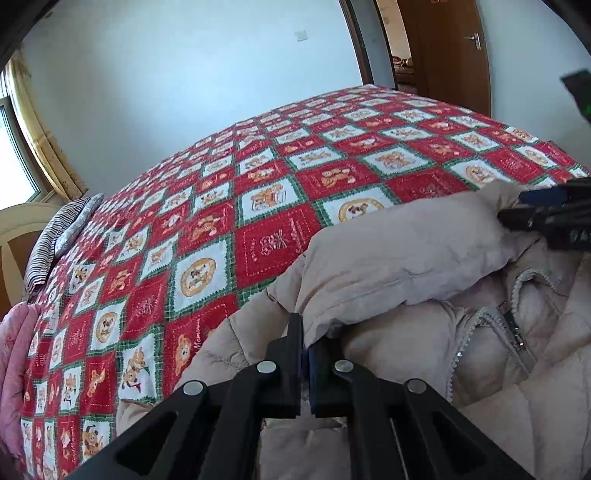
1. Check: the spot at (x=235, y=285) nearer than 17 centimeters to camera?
nope
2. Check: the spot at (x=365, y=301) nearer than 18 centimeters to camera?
yep
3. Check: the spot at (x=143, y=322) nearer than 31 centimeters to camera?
yep
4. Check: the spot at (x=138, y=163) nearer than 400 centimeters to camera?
yep
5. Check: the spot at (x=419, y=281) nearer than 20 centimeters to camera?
yep
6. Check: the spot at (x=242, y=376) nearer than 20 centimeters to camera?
yep
